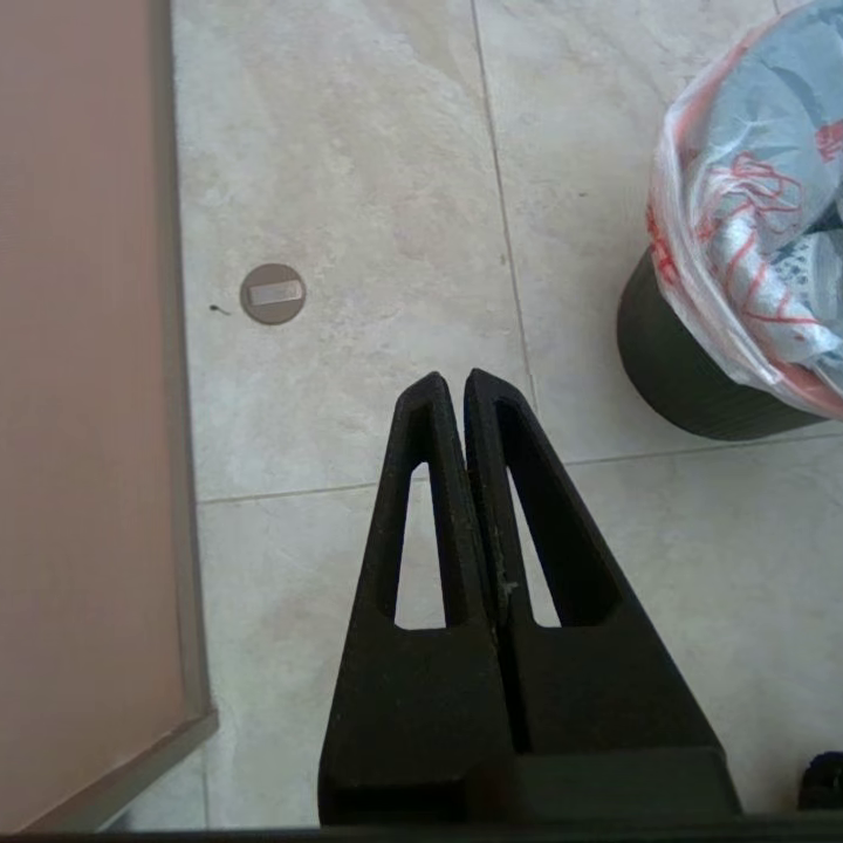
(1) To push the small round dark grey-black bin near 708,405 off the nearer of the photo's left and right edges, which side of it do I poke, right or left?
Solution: Left
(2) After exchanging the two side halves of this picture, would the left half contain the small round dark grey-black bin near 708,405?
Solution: Yes
